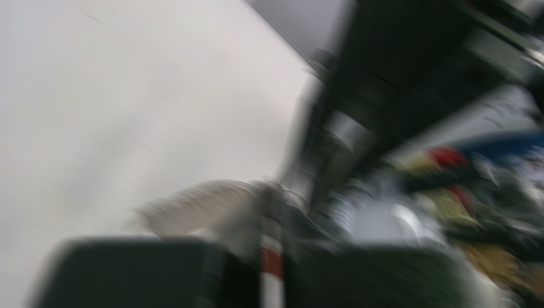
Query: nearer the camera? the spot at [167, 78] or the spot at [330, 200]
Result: spot at [330, 200]
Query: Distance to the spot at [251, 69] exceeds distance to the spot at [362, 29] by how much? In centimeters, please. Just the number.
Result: 42.3
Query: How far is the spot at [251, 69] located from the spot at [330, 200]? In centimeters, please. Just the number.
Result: 43.2
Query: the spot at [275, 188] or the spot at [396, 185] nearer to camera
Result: spot at [275, 188]
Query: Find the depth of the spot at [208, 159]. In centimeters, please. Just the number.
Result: 41.1
